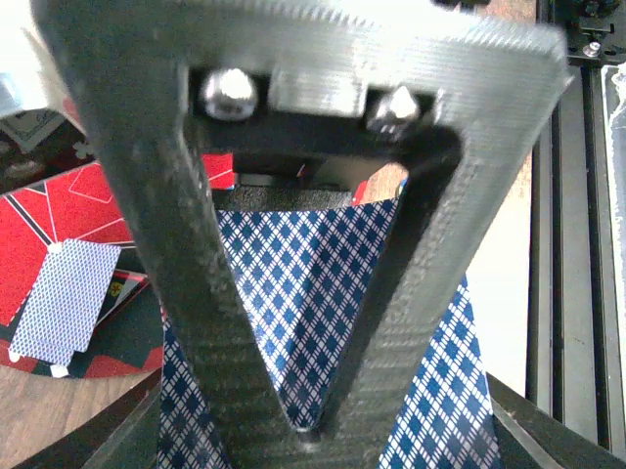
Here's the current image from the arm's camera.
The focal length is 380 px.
Prompt: Depth reading at point (x=529, y=212)? Tell me briefly.
Response: Approximately 32.9 cm.

Prompt: If I'm looking through this camera, how far away is the mat at (x=93, y=203)? Tell me briefly.
Response: The depth is 35.4 cm.

Prompt: please estimate depth for point (x=489, y=283)
Tell me briefly.
Response: Maybe 30.6 cm.

Prompt: farther from camera: point (x=218, y=203) than point (x=5, y=126)? Yes or no?
Response: yes

Prompt: Report the depth value at point (x=137, y=444). Tell me briefly.
Response: It's 6.1 cm away.

Prompt: distance camera point (x=169, y=294)
Tell me briefly.
Response: About 4.9 cm.

Prompt: How far is point (x=201, y=301) from me, looking through this camera? Tell me briefly.
Response: I'd say 5.0 cm.

